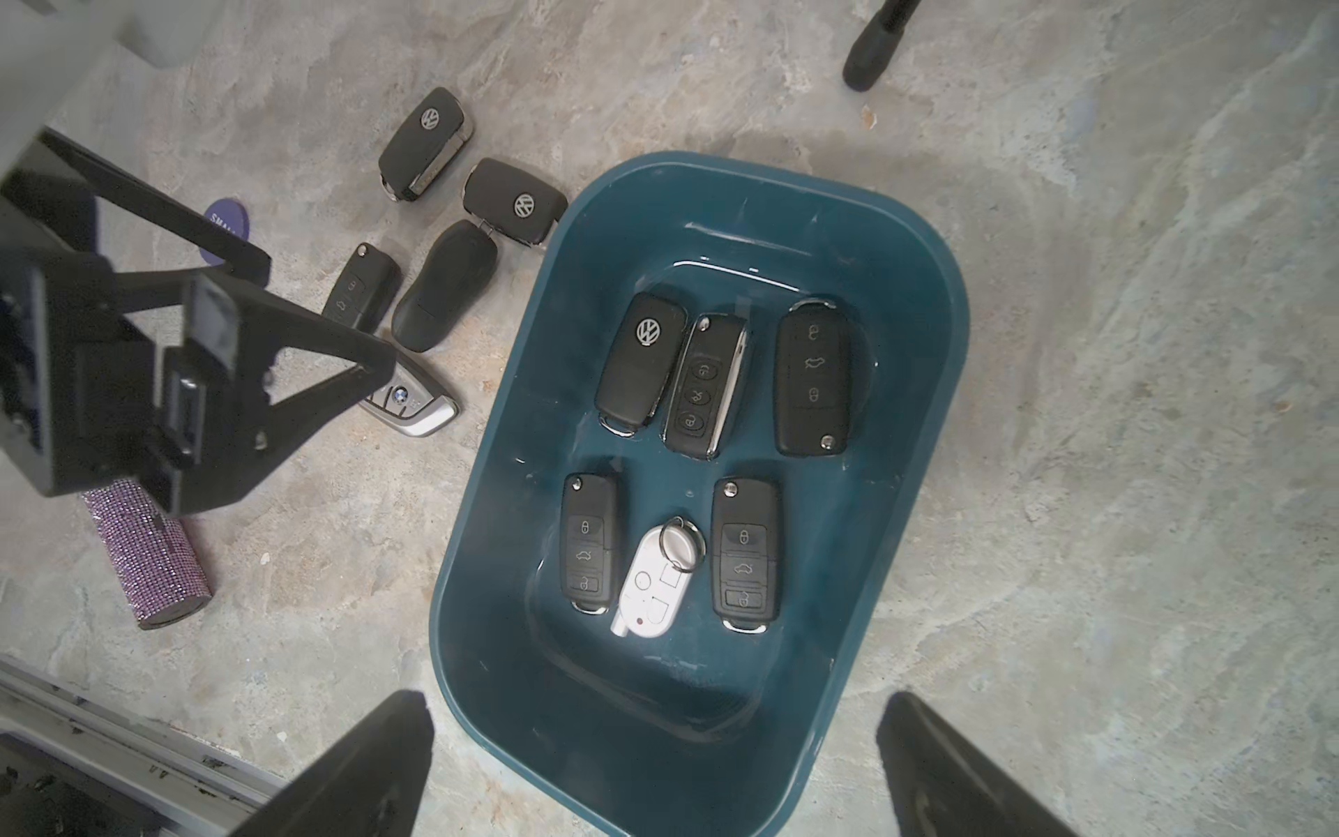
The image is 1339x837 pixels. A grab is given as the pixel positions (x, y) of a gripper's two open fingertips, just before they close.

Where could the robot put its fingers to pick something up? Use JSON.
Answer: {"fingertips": [[395, 214], [462, 91]]}

